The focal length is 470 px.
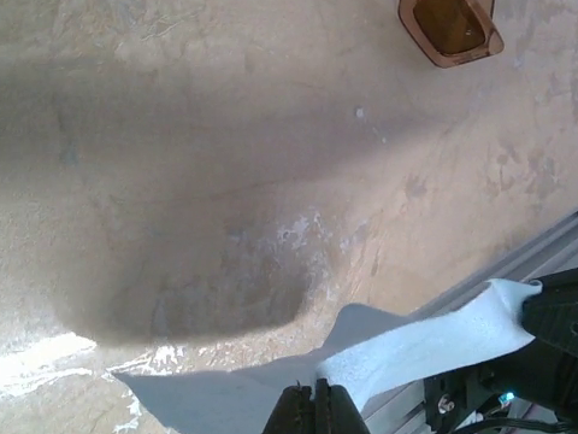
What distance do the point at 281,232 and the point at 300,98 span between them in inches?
2.69

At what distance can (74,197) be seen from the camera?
0.585ft

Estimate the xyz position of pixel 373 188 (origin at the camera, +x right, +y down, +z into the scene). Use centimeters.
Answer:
(5.2, -1.7, 28.5)

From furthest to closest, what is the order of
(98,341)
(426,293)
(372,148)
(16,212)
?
(426,293), (372,148), (98,341), (16,212)

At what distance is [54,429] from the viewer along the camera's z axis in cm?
18.3

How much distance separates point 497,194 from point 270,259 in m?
0.236

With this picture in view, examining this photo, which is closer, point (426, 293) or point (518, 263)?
point (426, 293)

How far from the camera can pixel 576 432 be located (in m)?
0.318

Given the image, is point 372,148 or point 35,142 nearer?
point 35,142

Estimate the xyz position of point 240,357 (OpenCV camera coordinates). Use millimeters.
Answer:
(-25, 71, 236)

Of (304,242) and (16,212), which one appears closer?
(16,212)

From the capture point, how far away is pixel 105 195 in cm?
18.6

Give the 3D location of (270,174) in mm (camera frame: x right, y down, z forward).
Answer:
(-9, -21, 235)

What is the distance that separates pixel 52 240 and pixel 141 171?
4.2cm

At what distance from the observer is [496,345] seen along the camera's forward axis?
154 mm

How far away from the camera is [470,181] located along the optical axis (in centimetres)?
35.4

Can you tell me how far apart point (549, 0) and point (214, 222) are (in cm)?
36.6

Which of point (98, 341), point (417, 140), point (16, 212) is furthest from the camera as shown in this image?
point (417, 140)

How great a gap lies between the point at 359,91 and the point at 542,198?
10.85 inches

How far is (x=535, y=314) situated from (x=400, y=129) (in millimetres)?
163

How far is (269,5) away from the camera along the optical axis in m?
0.223

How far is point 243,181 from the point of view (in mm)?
225

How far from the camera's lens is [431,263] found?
13.17 inches
